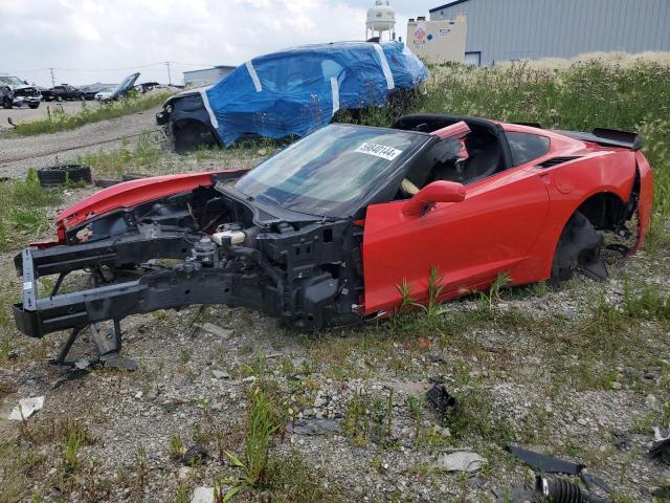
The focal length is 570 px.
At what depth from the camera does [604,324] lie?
3947 mm

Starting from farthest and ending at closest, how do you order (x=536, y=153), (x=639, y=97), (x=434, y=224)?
(x=639, y=97), (x=536, y=153), (x=434, y=224)

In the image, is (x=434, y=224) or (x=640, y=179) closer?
(x=434, y=224)

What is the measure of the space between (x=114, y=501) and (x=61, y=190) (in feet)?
21.6

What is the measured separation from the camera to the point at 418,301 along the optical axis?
3756 mm

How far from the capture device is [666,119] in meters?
9.84

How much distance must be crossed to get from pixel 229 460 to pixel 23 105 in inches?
1179

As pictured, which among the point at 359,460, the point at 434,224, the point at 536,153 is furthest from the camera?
the point at 536,153

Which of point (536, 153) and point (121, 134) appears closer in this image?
point (536, 153)

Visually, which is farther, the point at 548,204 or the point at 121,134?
the point at 121,134

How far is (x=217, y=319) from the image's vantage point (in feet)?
13.1

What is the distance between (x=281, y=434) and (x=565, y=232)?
9.81 ft

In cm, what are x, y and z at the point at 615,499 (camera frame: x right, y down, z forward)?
(117, 103, 237)

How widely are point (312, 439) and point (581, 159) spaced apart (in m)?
3.08

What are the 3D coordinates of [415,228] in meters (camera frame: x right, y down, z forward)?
(0.51, -0.14, 3.60)

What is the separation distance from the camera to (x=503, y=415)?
9.61 ft

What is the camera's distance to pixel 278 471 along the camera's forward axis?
2.44 metres

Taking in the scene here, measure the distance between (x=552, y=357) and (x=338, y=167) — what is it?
188 centimetres

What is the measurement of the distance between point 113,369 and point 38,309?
64cm

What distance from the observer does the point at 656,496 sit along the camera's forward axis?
2408mm

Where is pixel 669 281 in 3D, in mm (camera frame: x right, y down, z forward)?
(2789, 249, 4754)

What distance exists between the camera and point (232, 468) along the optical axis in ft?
8.18

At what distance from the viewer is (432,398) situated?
9.93ft
